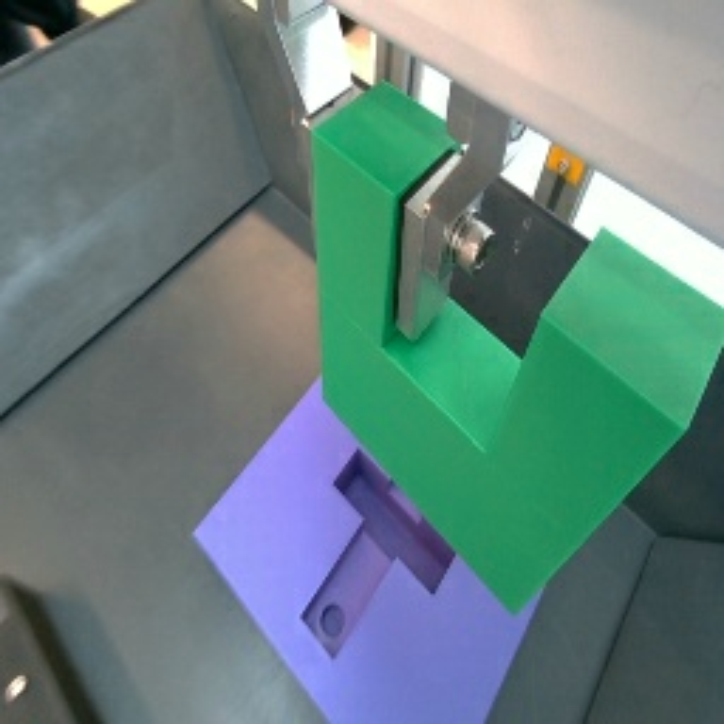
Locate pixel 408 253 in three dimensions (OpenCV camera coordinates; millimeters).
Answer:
(15, -22, 120)

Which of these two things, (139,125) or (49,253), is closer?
(49,253)

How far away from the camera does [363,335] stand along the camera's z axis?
0.15m

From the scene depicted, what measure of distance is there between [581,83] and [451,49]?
2.3 cm

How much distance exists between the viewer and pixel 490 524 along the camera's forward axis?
14.7 centimetres

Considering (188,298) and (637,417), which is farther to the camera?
(188,298)

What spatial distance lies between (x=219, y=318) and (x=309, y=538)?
24.2cm

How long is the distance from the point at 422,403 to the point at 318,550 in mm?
235

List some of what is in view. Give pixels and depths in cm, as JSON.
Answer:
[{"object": "block", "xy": [479, 425], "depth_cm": 13.3}]

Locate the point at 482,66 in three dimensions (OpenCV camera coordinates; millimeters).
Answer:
(22, -37, 74)

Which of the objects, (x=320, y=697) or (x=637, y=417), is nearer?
(x=637, y=417)

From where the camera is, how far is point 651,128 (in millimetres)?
61

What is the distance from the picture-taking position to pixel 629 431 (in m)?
0.09

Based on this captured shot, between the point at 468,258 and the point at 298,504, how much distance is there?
0.924 ft

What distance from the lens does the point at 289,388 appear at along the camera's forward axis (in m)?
0.47

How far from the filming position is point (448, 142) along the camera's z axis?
0.12 m

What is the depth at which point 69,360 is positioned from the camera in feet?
1.57

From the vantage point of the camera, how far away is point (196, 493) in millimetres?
420
